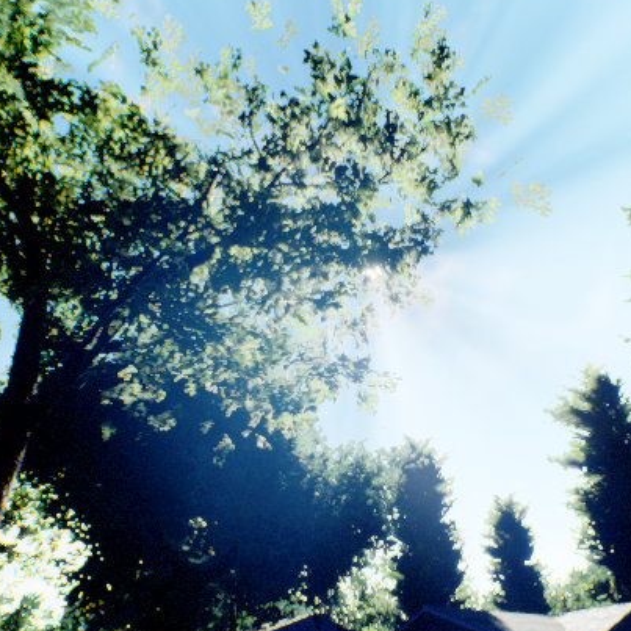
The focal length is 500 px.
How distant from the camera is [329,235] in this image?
10376 mm

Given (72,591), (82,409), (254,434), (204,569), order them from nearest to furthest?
1. (254,434)
2. (82,409)
3. (204,569)
4. (72,591)

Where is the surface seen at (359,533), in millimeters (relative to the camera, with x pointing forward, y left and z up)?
(33846, -3164, -15525)

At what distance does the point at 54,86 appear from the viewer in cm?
984

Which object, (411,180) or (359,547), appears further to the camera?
(359,547)

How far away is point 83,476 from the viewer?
33435 mm

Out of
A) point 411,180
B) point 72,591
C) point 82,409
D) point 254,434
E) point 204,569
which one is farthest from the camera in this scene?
point 72,591

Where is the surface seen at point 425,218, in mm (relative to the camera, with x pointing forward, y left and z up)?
(9412, -2092, 1757)

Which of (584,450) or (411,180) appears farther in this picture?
(584,450)

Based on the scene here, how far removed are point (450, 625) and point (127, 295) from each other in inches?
878

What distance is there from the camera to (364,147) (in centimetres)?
1097

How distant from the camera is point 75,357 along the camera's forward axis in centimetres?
807

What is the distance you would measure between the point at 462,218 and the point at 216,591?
4185cm

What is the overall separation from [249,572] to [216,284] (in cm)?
3691

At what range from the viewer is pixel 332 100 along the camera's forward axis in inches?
252

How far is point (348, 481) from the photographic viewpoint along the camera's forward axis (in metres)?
34.4

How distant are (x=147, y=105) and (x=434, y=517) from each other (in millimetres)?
33036

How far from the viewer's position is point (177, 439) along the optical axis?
114ft

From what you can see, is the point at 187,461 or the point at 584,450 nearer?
the point at 187,461

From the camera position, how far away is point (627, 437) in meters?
35.3

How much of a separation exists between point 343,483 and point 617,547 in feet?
64.9

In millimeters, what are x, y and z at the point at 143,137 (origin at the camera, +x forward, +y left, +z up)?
(10570, 3119, 3257)

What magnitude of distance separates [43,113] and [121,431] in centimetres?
2963
